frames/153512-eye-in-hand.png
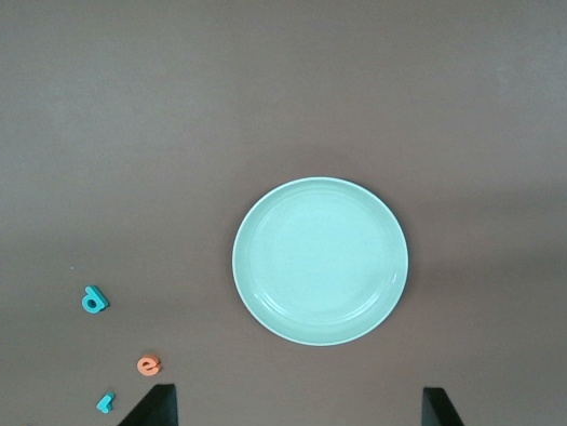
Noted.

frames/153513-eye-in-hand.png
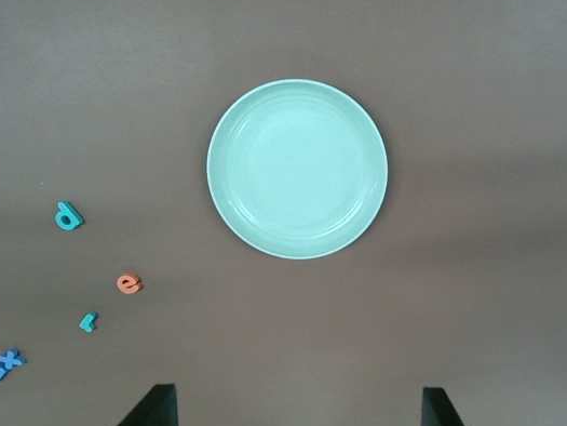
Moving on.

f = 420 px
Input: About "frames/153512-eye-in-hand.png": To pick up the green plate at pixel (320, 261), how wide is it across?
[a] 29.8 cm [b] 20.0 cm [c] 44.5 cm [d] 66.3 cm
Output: [b] 20.0 cm
